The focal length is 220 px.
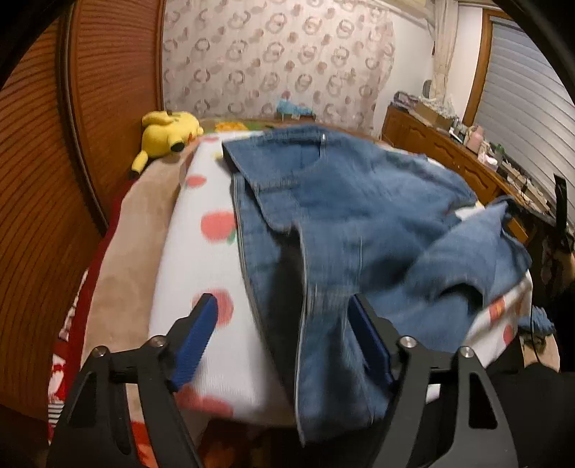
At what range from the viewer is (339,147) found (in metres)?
0.355

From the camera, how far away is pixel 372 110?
1.867 m

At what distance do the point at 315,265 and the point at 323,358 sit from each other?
0.056 m

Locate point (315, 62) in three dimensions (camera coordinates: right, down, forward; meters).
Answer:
(0.316, -1.634, 1.545)

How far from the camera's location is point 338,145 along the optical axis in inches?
13.98

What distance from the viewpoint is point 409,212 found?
255 mm

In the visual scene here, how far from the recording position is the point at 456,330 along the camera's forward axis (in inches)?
4.43

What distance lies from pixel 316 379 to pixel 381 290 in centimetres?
8.9

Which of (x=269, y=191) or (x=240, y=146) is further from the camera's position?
(x=240, y=146)

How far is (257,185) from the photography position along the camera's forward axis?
0.253 m

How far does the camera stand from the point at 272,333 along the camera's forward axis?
151mm

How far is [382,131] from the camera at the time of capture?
2061mm

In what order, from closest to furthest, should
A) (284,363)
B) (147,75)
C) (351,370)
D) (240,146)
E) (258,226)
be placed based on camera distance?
(351,370) < (284,363) < (258,226) < (240,146) < (147,75)

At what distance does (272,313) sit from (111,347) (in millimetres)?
368

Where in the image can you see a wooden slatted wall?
(47,216)

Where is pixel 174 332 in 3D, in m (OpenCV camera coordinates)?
(-0.043, 0.037, 0.079)

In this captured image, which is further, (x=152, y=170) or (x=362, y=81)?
(x=362, y=81)

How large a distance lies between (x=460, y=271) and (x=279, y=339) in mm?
151
